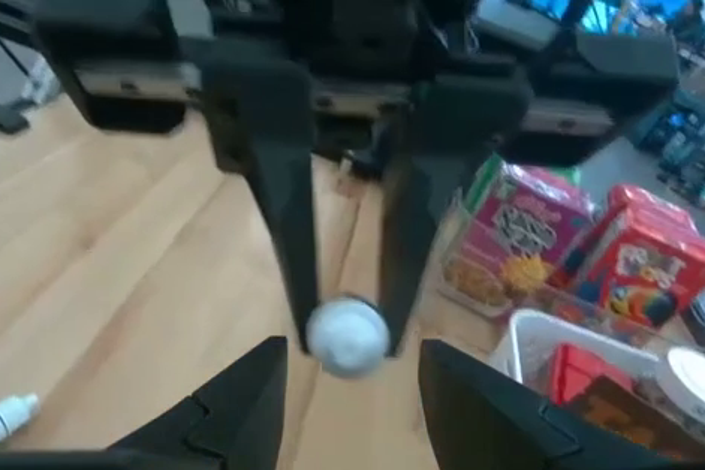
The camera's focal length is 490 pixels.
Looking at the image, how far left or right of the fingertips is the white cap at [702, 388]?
It's 19.4 centimetres right.

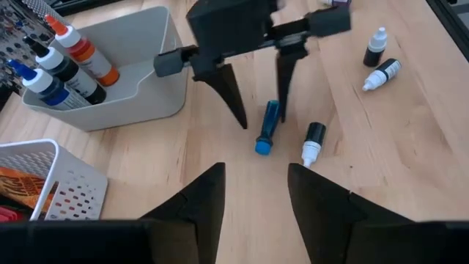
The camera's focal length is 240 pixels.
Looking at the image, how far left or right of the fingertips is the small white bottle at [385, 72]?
It's 15.7 centimetres right.

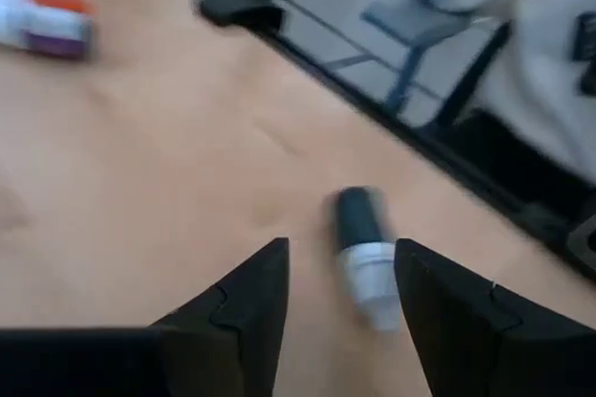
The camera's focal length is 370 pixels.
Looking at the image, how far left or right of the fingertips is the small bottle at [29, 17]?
It's 12.7 centimetres left.

